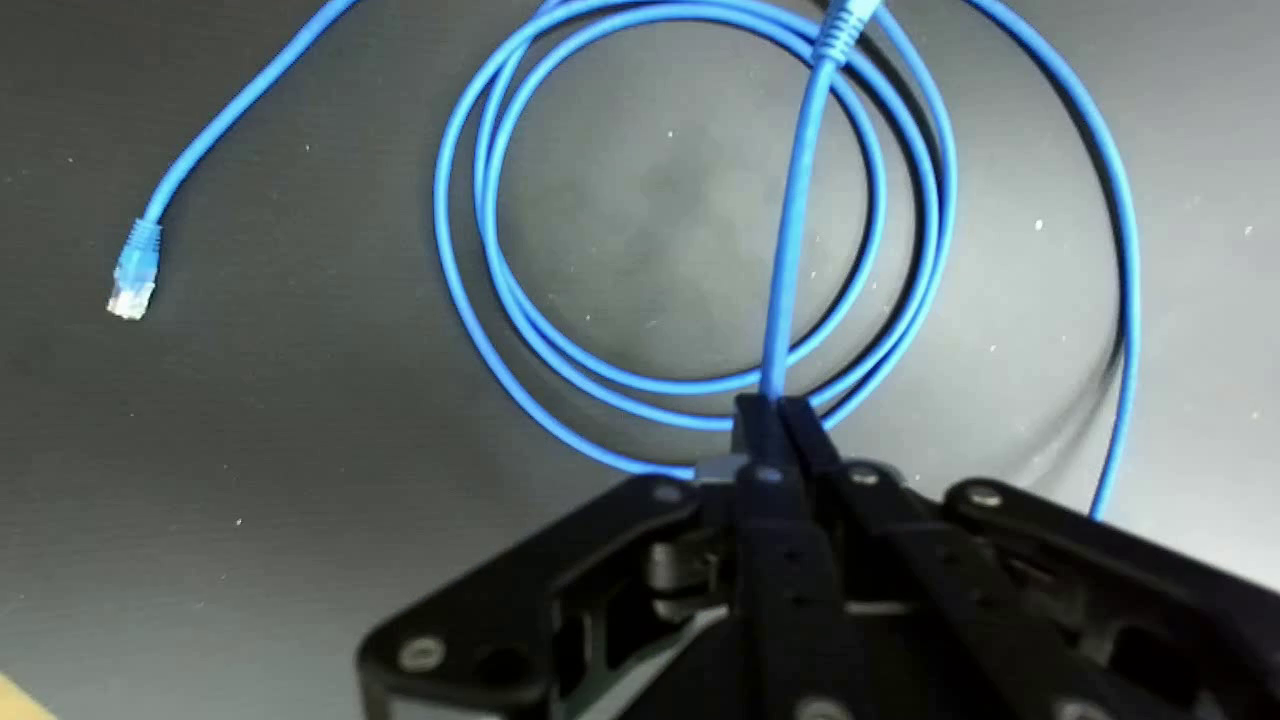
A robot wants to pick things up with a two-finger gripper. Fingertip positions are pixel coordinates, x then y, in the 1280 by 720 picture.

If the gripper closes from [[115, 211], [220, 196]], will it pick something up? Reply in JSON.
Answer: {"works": false, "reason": "slips"}

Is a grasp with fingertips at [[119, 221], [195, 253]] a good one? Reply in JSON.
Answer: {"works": true}

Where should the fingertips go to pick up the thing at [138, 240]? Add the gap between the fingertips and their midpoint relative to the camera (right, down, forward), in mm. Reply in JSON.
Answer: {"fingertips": [[134, 190], [201, 222]], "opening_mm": 29, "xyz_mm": [-203, -67, 312]}

